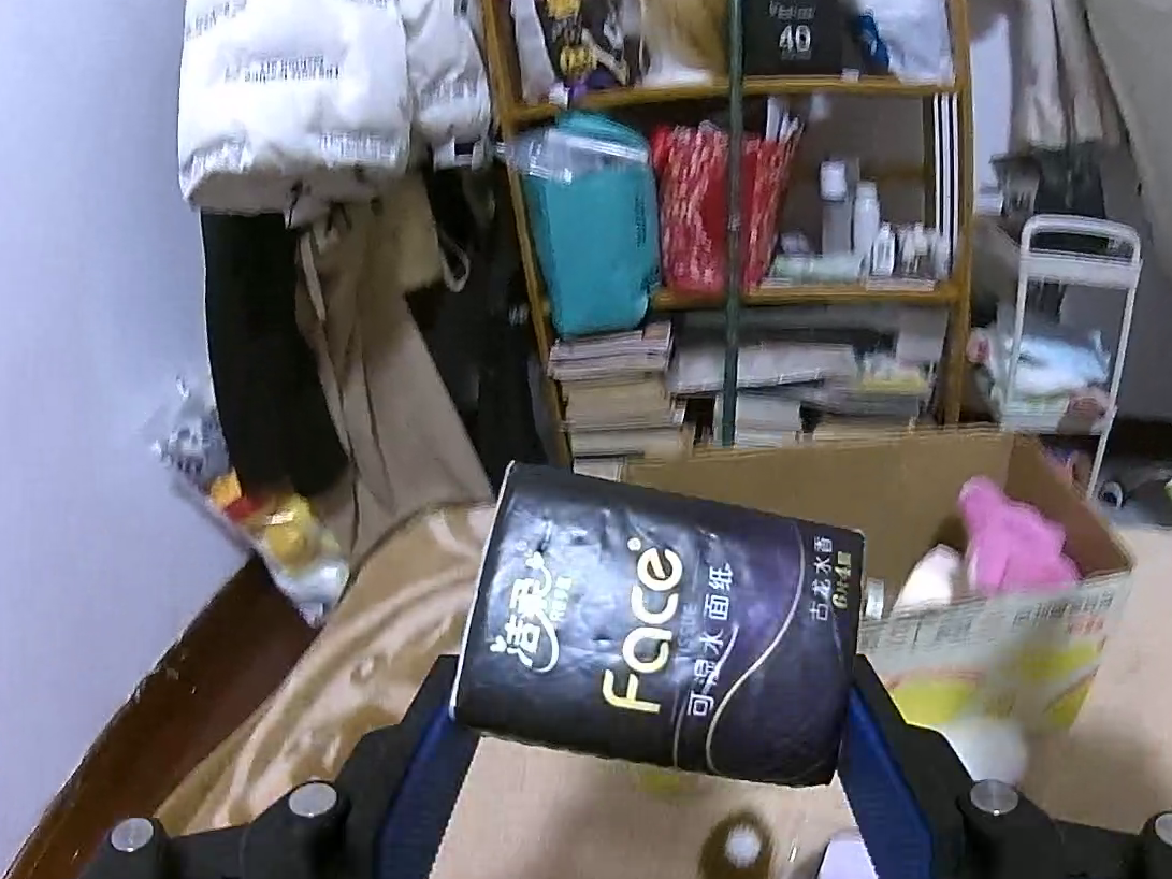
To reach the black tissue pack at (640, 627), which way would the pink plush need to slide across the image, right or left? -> Left.
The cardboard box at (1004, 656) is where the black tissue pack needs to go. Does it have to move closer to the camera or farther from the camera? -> Farther.
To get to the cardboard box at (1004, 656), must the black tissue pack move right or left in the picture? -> Right.
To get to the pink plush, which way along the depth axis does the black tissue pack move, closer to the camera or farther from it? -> Farther.
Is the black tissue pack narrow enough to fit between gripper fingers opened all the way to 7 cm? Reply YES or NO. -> YES.
